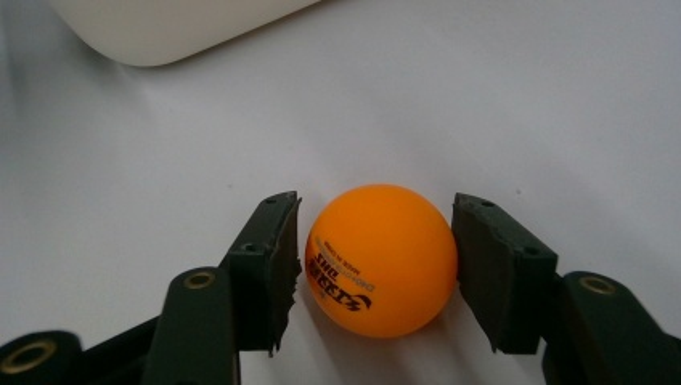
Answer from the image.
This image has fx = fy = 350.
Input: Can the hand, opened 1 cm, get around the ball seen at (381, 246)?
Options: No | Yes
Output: No
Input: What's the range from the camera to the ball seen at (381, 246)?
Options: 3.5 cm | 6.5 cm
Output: 6.5 cm
